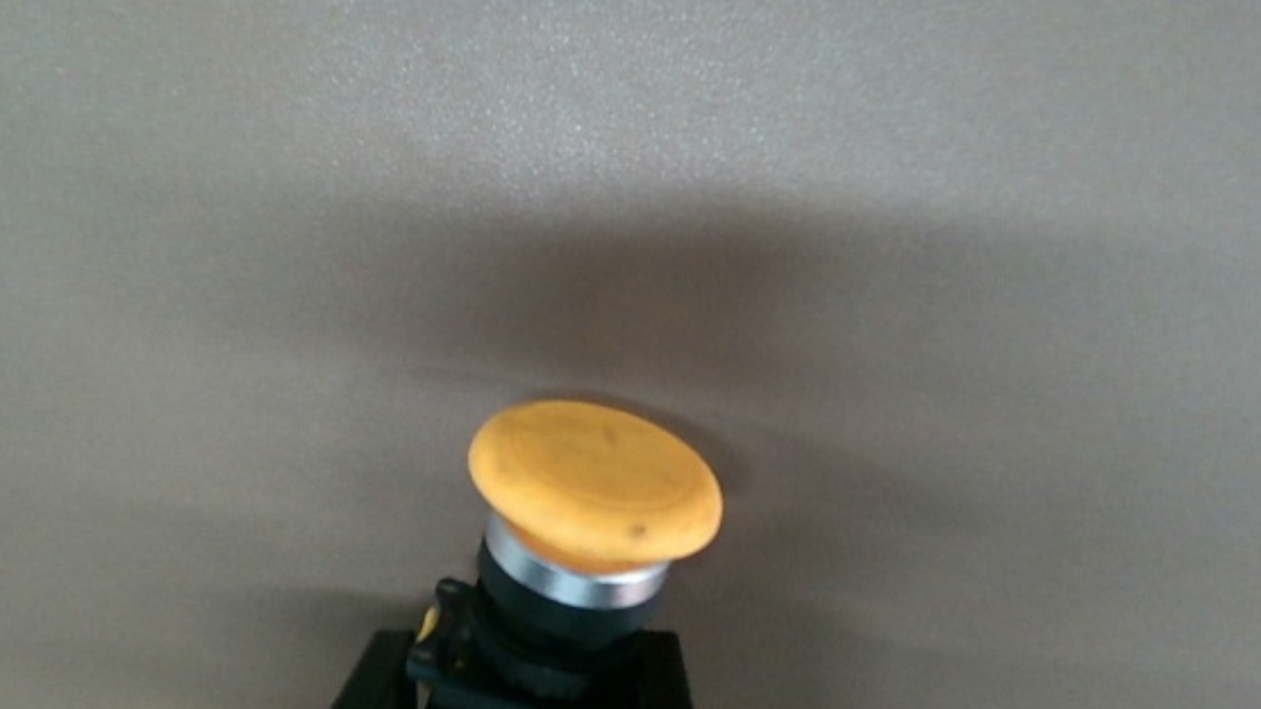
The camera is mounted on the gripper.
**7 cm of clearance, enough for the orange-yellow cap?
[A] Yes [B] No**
A

